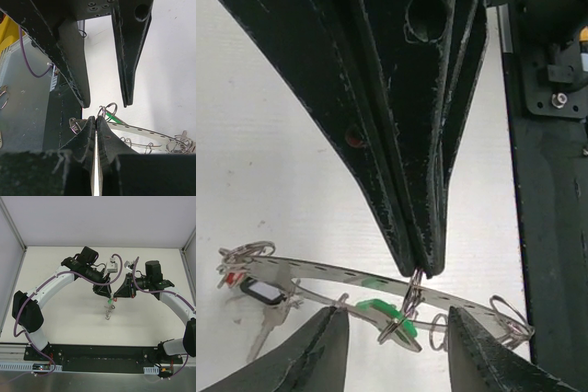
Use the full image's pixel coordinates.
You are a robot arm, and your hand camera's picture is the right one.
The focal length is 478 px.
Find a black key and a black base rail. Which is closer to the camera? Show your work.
Black key: pixel (260, 291), depth ≈ 33.6 cm
Black base rail: pixel (577, 212), depth ≈ 43.7 cm
Comparison: 33.6 < 43.7
Answer: black key
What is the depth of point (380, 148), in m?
0.12
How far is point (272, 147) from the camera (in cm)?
35.6
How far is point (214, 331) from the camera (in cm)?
32.5
